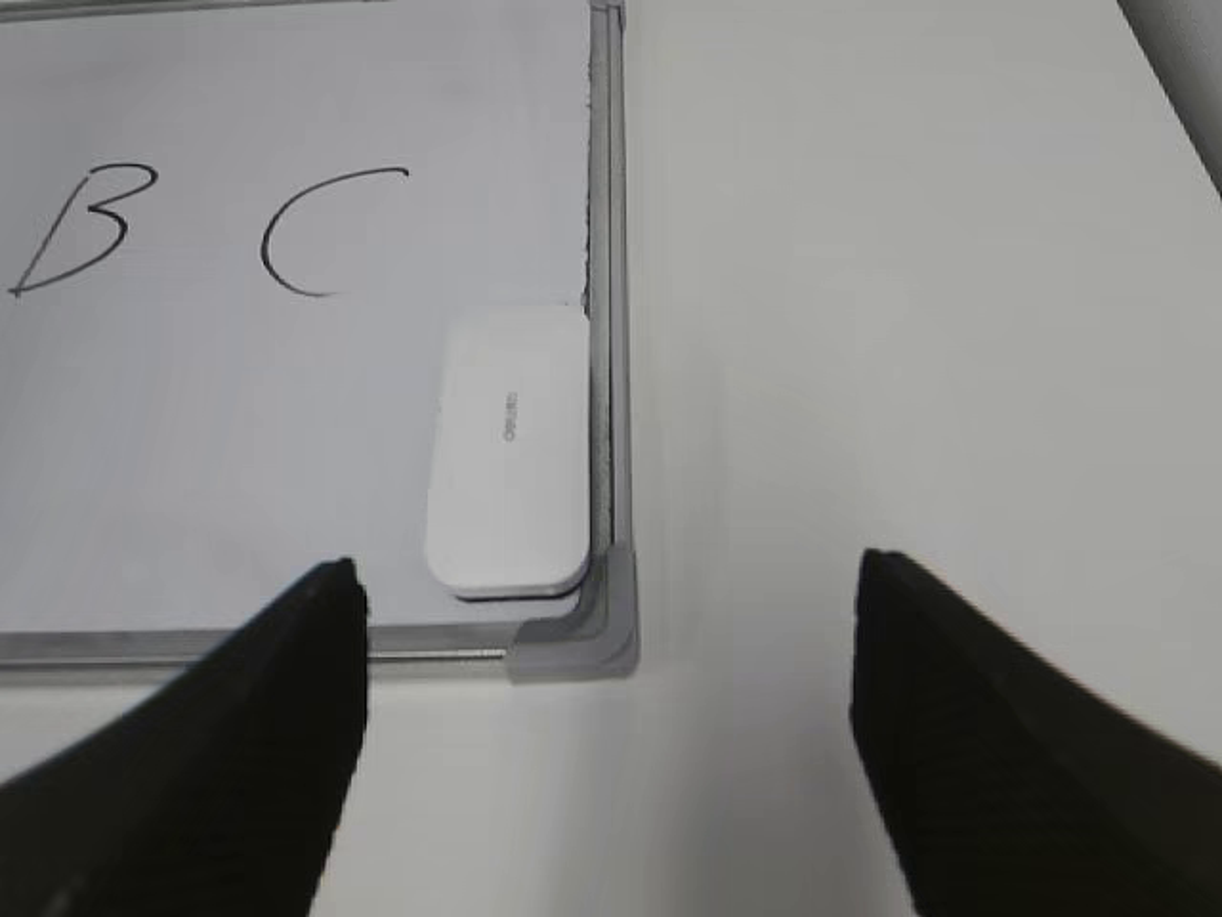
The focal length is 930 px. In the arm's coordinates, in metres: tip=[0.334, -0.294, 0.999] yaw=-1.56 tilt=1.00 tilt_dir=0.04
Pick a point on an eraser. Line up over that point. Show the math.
Eraser: at (506, 449)
Where the gripper would land: (622, 868)
Offset right in the picture ~ -0.042 m
Offset up in the picture ~ 0.147 m
Picture right, in the arm's axes = (cos(yaw), sin(yaw)) = (cos(-1.56), sin(-1.56)) = (0.011, -1.000)
Picture up, in the arm's axes = (-sin(yaw), cos(yaw)) = (1.000, 0.011)
Move = offset right * picture right + offset up * picture up = -0.042 * (0.011, -1.000) + 0.147 * (1.000, 0.011) = (0.147, 0.044) m
Goal = tip + move = (0.334, -0.294) + (0.147, 0.044) = (0.481, -0.250) m
Distance to move = sqrt(0.147**2 + 0.044**2) = 0.153 m
Lined up before the move (within 0.02 m)? 0.153 >= 0.02, so no
